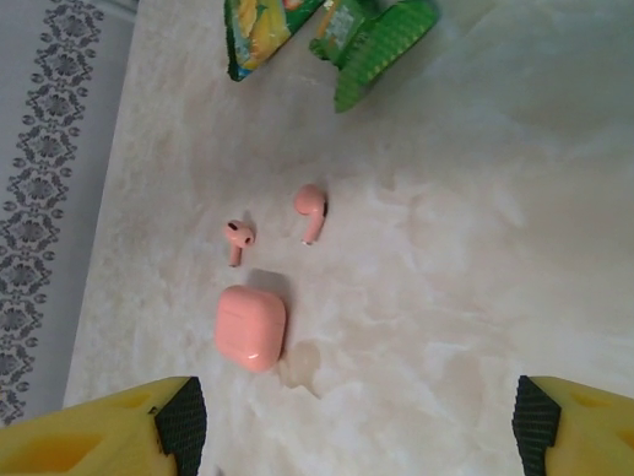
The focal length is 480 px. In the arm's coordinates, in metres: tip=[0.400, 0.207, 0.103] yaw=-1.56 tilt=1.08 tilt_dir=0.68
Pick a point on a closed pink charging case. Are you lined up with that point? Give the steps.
Closed pink charging case: pixel (250, 328)
Spot straight below the gripper: (579, 389)
Gap right in the image ~ -0.168 m
Gap up in the image ~ 0.029 m
Image right, in the arm's axes = (cos(yaw), sin(yaw)) = (cos(-1.56), sin(-1.56)) = (0.011, -1.000)
Image up, in the arm's axes = (-sin(yaw), cos(yaw)) = (1.000, 0.011)
Move = gap right * image right + gap up * image up = -0.168 * (0.011, -1.000) + 0.029 * (1.000, 0.011) = (0.027, 0.168) m
New position = tip + move = (0.400, 0.207) + (0.027, 0.168) = (0.427, 0.375) m
Length of the move = sqrt(0.027**2 + 0.168**2) = 0.170 m
Lined up (within 0.02 m)? 0.170 >= 0.02, so no
